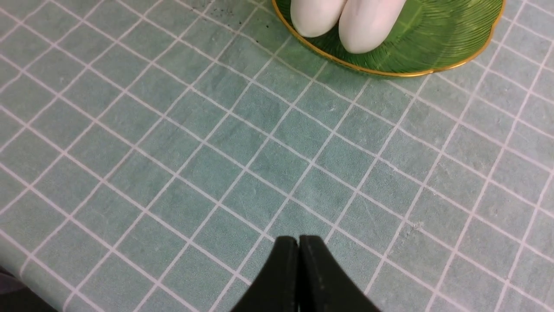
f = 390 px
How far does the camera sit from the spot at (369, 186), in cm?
36.9 centimeters
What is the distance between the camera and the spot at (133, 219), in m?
0.349 meters
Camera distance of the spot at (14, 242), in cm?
33.7 centimeters
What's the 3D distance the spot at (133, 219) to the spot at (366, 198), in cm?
21.0 centimeters
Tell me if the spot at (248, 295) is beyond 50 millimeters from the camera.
Yep
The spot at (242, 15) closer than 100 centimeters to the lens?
Yep
